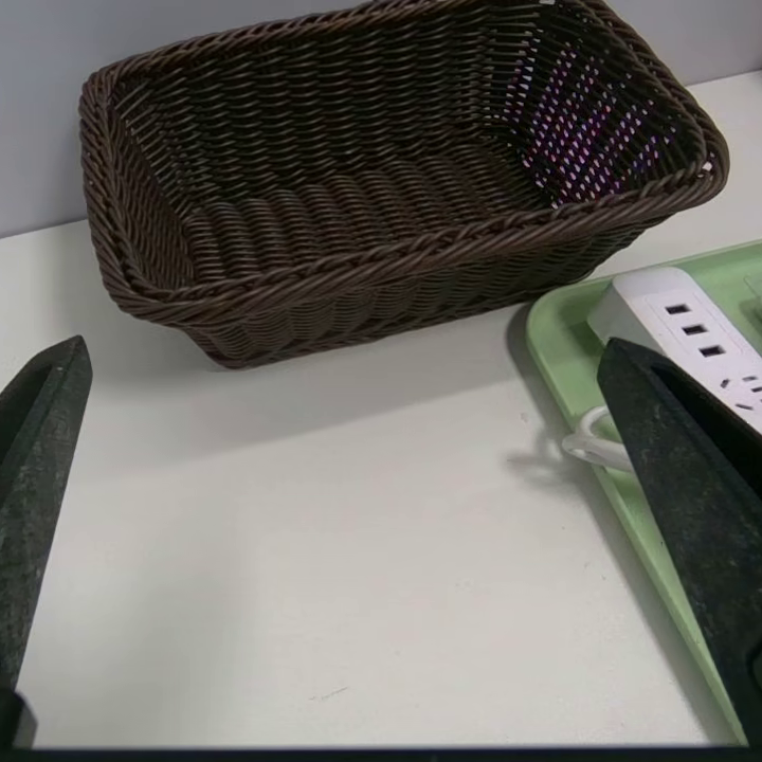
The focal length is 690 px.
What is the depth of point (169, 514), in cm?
34.4
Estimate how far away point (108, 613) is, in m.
0.319
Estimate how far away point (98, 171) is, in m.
0.341
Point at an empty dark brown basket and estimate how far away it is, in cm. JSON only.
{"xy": [397, 180], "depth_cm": 45.1}
